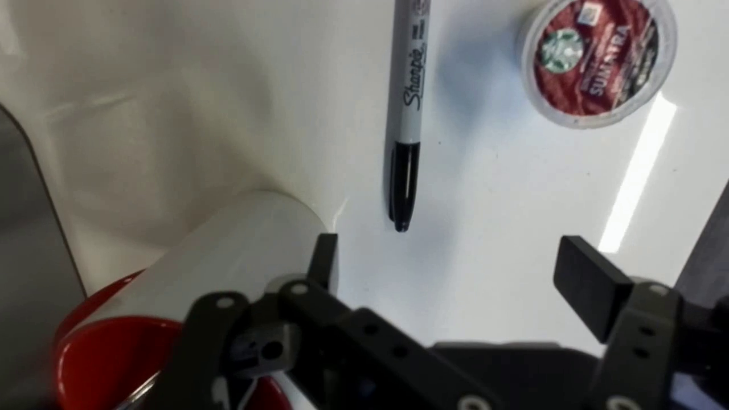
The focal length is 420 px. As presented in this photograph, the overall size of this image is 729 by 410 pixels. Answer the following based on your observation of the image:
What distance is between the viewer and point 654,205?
20.9 cm

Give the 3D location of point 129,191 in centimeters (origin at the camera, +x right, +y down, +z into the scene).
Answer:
(-13.8, -0.9, 24.3)

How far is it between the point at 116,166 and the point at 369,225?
0.147 m

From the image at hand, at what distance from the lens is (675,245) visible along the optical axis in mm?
218

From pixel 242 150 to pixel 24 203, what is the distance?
0.428 feet

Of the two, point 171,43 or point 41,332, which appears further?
point 41,332

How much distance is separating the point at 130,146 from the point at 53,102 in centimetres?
4.5

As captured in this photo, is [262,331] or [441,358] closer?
[441,358]

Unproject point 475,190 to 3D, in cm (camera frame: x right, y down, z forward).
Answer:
(5.7, -0.8, 21.8)

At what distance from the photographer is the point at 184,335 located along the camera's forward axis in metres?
0.096

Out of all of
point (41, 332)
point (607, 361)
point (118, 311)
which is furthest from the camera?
point (41, 332)

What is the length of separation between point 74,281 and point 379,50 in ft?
0.793

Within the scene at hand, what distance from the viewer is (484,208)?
222mm

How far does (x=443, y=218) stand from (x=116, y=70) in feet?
0.610

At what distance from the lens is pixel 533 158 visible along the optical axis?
206 millimetres

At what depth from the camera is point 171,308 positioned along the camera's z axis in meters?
0.139

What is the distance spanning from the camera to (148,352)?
0.187 m

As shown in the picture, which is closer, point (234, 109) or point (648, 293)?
point (648, 293)

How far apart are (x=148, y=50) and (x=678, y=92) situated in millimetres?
248

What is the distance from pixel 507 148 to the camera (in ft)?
0.676

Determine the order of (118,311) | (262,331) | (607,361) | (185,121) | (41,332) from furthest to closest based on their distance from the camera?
1. (41,332)
2. (185,121)
3. (118,311)
4. (262,331)
5. (607,361)

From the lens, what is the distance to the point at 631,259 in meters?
0.224

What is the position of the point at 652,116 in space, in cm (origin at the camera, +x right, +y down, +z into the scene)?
(13.0, -4.1, 19.1)
